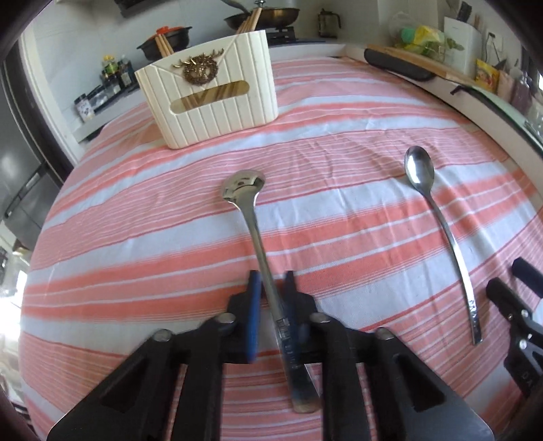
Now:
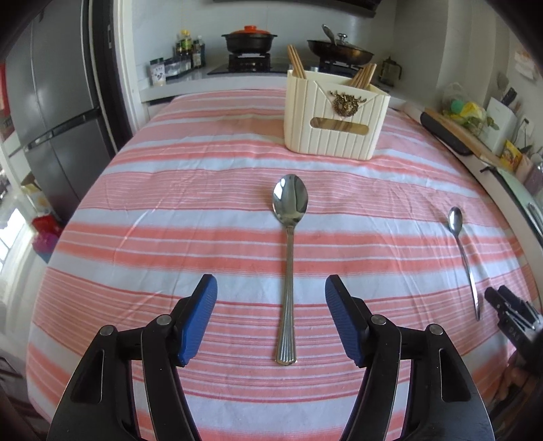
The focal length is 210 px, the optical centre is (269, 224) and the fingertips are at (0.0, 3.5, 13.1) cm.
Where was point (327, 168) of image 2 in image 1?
[202, 155]
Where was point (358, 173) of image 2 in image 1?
[245, 146]
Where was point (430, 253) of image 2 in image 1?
[365, 244]
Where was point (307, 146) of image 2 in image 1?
[183, 137]
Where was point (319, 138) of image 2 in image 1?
[190, 122]
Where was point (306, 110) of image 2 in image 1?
[159, 98]
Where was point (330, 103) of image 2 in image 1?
[181, 77]
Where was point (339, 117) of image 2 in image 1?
[200, 87]
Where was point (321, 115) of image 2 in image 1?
[178, 96]
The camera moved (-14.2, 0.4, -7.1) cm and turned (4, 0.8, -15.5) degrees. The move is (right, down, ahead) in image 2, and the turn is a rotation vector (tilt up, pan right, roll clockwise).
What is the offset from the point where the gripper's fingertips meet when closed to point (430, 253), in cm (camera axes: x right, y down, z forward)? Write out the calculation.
Same point in image 1: (365, 244)
Lens distortion: too large to triangulate
Depth ≈ 20.2 cm
Right of the camera ≈ 19.8 cm
Down from the camera ≈ 3.5 cm
Offset = (right, down, depth) - fingertips = (19.8, 3.5, 20.2) - (0.0, 3.5, 13.1) = (19.8, 0.0, 7.1) cm
Between the fingers? no
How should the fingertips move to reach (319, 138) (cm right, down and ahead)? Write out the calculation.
Same point in image 1: (190, 122)
Lens distortion: too large to triangulate
Depth ≈ 30.1 cm
Right of the camera ≈ 7.7 cm
Down from the camera ≈ -13.4 cm
Offset = (right, down, depth) - fingertips = (7.7, -13.4, 30.1) - (0.0, 3.5, 13.1) = (7.7, -16.9, 17.0) cm
Between the fingers? no
